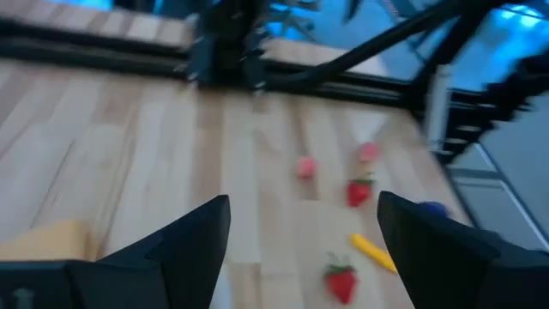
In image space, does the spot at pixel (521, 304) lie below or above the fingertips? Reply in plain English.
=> The spot at pixel (521, 304) appears below the fingertips in the picture.
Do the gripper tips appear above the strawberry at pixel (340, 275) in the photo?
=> Yes.
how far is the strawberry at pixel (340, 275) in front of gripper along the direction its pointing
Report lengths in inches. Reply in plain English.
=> Projected onto the approach axis, the distance from the fingertips to the strawberry at pixel (340, 275) comes to 5 in.
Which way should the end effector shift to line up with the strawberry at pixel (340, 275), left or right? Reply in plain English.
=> To reach the strawberry at pixel (340, 275), the hand has to go right.
